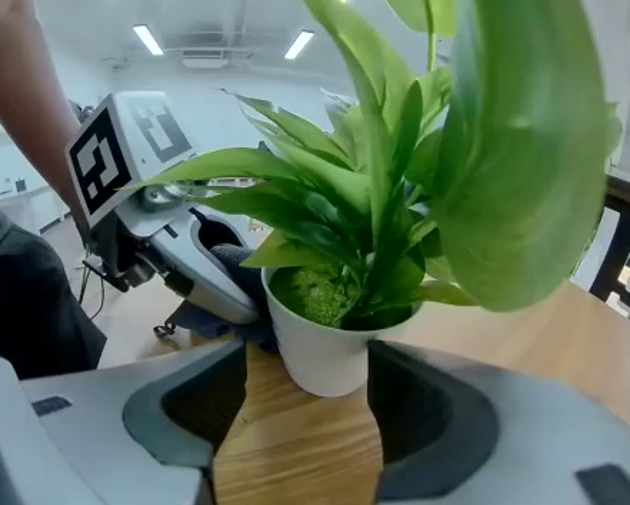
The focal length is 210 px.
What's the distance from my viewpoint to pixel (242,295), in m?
about 0.16 m
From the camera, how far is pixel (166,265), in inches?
about 5 in
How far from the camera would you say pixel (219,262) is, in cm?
about 16 cm
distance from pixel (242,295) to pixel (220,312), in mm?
about 22 mm
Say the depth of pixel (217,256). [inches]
about 6 in
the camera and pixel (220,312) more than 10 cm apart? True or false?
true
